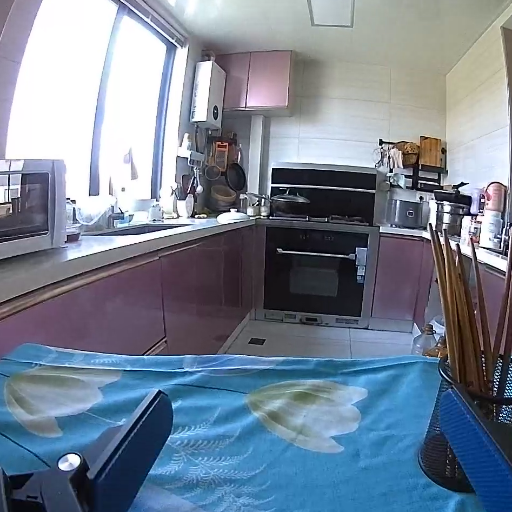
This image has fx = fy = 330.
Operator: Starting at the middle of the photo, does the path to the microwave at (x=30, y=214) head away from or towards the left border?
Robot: towards
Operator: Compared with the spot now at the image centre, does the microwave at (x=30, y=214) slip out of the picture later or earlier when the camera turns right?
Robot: earlier
